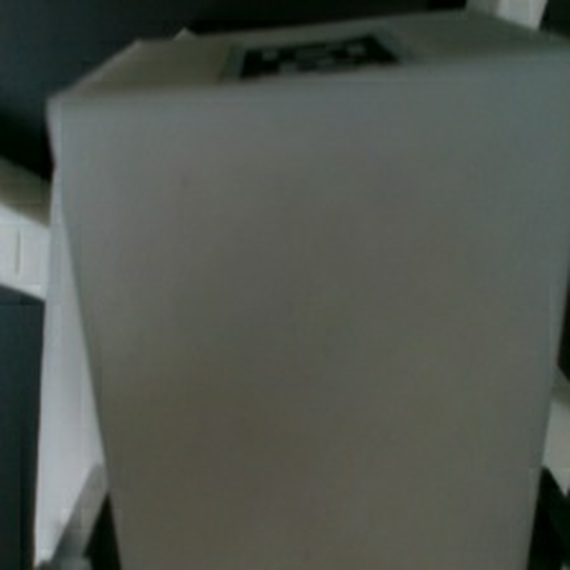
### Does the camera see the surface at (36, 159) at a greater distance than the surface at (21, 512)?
No

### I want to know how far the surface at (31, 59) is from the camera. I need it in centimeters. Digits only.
18.8

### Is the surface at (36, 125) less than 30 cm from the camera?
Yes

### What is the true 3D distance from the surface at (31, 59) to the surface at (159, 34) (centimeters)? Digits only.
6.0

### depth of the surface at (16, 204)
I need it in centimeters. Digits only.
18.2

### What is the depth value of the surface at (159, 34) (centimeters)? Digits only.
19.0

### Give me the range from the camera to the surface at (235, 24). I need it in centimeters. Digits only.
19.1

